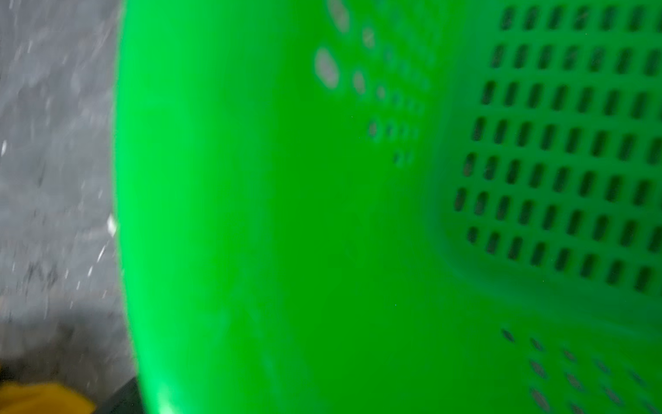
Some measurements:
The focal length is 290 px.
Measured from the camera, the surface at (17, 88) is 17 cm away.
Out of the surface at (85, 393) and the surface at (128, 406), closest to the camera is the surface at (128, 406).
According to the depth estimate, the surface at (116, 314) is 14 cm from the camera.
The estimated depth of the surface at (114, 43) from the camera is 15 cm.
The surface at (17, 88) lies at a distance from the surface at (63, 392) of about 18 cm.
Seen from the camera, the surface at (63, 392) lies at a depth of 14 cm.
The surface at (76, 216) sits 15 cm from the camera.
